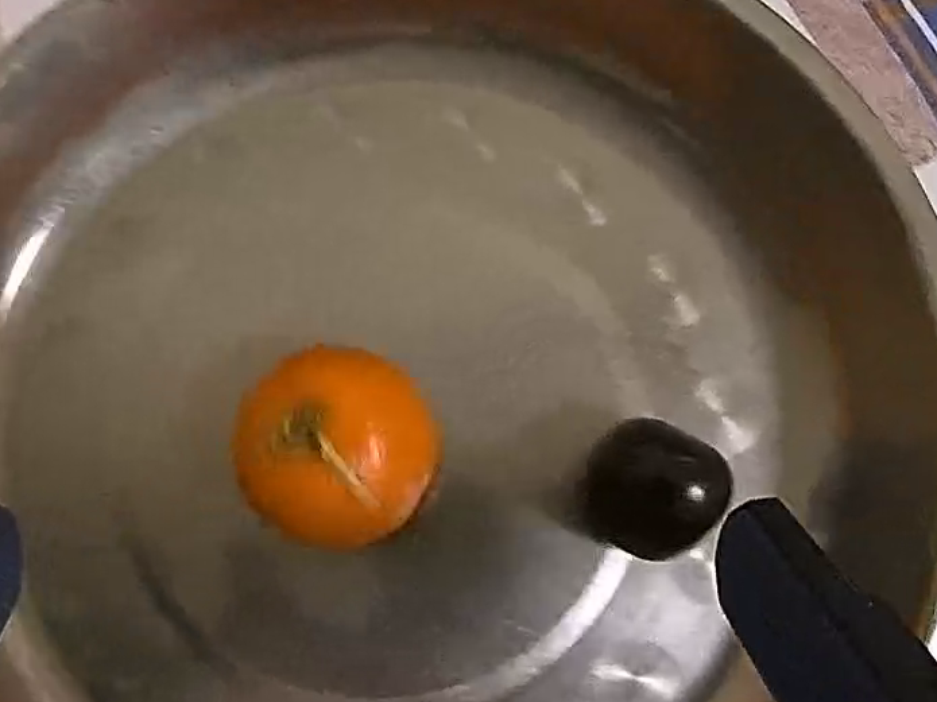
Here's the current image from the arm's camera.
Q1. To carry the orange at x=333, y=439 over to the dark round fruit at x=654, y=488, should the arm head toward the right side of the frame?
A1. yes

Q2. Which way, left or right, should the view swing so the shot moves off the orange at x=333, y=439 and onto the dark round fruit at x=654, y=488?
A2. right

